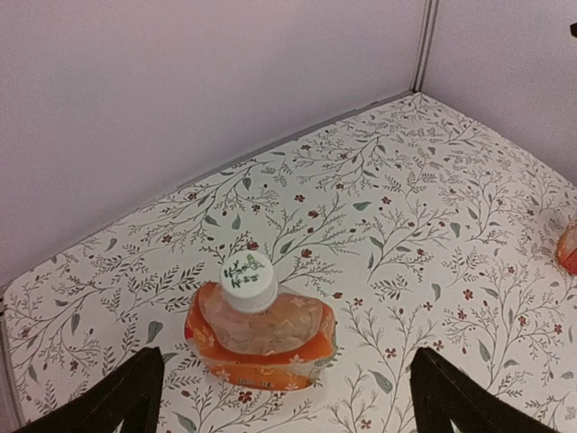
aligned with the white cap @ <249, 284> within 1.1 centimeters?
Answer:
no
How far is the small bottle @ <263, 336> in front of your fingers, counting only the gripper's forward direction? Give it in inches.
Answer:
2.6 inches
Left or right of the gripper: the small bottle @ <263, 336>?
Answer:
left
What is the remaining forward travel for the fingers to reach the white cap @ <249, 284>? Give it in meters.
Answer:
0.060 meters
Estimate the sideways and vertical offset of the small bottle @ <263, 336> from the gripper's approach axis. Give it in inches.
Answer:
0.6 inches to the left; 2.3 inches down
